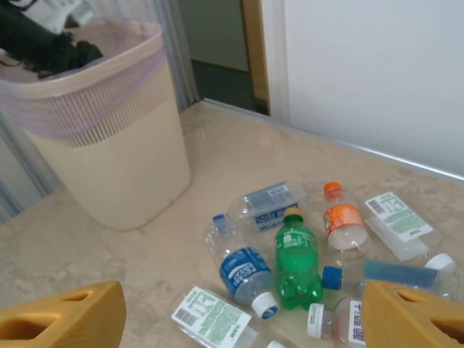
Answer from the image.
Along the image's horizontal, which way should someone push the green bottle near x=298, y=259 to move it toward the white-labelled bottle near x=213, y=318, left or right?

left

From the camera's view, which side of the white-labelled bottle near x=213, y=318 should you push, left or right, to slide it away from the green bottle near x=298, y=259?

right

